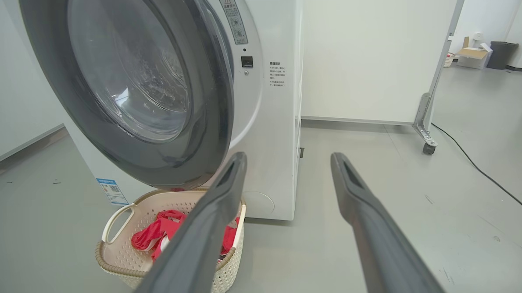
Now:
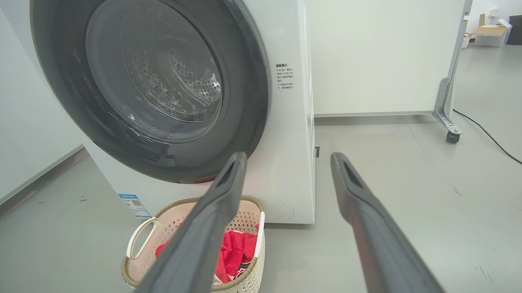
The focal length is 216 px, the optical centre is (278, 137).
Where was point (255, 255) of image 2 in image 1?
[234, 246]
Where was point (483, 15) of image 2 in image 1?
[467, 37]
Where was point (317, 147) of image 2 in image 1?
[301, 148]
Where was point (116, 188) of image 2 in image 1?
[94, 172]
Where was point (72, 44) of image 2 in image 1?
[63, 20]
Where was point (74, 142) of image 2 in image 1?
[54, 122]
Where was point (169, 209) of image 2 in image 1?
[148, 197]
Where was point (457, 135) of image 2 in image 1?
[433, 147]
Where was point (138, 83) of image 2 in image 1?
[128, 66]
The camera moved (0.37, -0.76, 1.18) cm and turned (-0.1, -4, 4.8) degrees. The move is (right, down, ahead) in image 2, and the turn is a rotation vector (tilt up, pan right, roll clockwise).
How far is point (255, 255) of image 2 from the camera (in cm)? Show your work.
In image 1: (234, 246)
Lens distortion: small
Without the rotation = (234, 246) rotated by (0.1, 4, -4.8) degrees = (259, 247)
Parallax in y = 247 − 255 = -8 px, too small to triangulate
Depth by eye ≈ 37.3 cm
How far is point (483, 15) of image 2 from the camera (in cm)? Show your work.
In image 1: (467, 37)
Lens distortion: too large to triangulate
Depth by eye ≈ 205.2 cm
